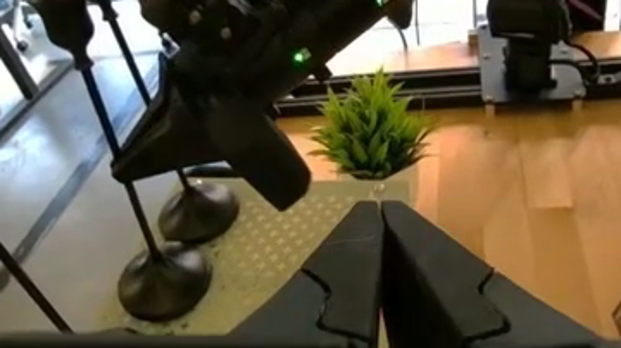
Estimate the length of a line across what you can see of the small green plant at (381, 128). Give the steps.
Real size: about 11.3 cm
Edge pixels: (322, 106), (426, 145)
Size in pixels = sqrt((426 - 322)^2 + (145 - 106)^2) = 111 px
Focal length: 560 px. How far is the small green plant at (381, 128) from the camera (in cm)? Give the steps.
Depth = focal length * real size / size in pixels = 560 * 11.3 / 111 = 57.0 cm
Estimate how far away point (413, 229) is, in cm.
9.0
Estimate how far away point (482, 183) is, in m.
0.643
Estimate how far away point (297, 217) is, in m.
0.459
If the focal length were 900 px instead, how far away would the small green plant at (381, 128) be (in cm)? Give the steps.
Depth = focal length * real size / size in pixels = 900 * 11.3 / 111 = 91.6 cm
